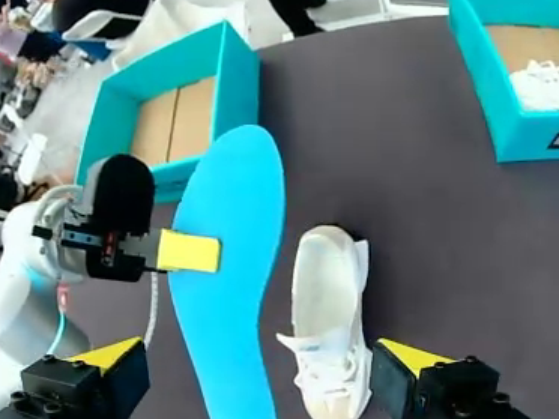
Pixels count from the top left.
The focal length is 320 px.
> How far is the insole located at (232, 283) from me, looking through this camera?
I'd say 19.4 cm.
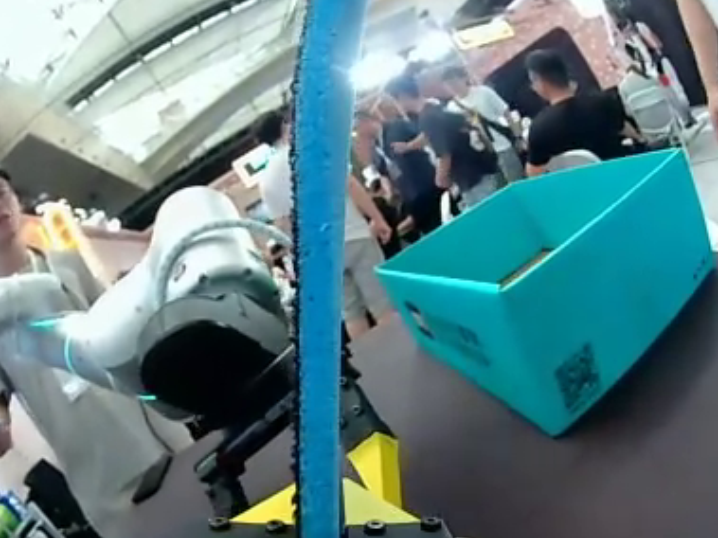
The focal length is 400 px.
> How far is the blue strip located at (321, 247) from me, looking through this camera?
I'd say 5.5 cm.
